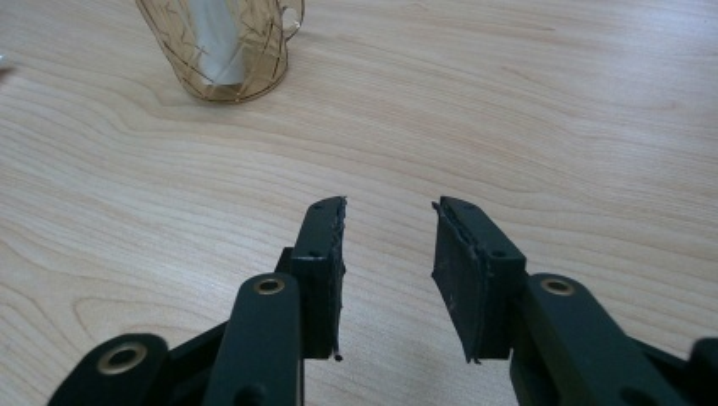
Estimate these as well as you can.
the spot at pixel (309, 24) further than 0.5 m from cam
Nope.
Would you say the spot at pixel (307, 364) sits under 0.3 m away from the camera?
Yep.
How far apart are the spot at pixel (224, 34) and the spot at pixel (307, 364) in real space, point to point? Give it in m.
0.172 m.
What is the depth value of the spot at pixel (454, 359)? Give it in m.
0.135 m.
Which is further into the scene, the spot at pixel (97, 259) or the spot at pixel (683, 24)?
The spot at pixel (683, 24).
At what distance from the camera does the spot at pixel (224, 34) appear? Give it in m.
0.198 m.
From where this photo was taken, how far away is the spot at pixel (478, 230)? Give it in m.
0.082 m.
Compute the norm of the vector from the spot at pixel (454, 359) to the spot at pixel (683, 24). Give it in m.
0.290 m.
